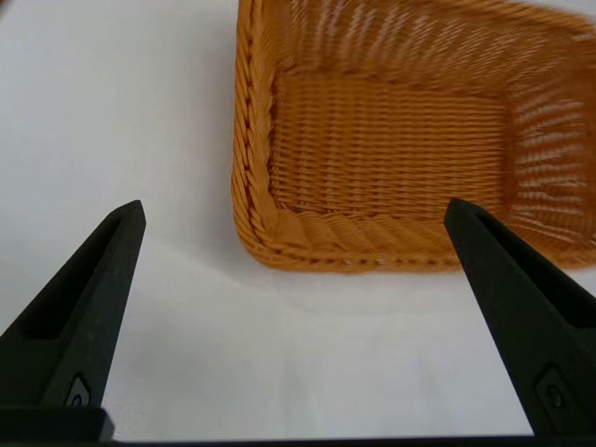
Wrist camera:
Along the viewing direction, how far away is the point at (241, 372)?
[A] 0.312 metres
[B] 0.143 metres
[A] 0.312 metres
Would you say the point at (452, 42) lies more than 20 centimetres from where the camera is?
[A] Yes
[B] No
[A] Yes
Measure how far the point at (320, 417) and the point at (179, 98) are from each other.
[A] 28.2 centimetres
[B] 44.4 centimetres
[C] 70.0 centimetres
[A] 28.2 centimetres
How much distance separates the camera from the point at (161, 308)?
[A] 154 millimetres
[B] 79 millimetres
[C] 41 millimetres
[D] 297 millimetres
[D] 297 millimetres
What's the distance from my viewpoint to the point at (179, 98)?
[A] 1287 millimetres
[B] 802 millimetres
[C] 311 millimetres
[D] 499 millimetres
[C] 311 millimetres
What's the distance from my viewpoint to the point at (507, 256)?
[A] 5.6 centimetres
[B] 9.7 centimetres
[B] 9.7 centimetres
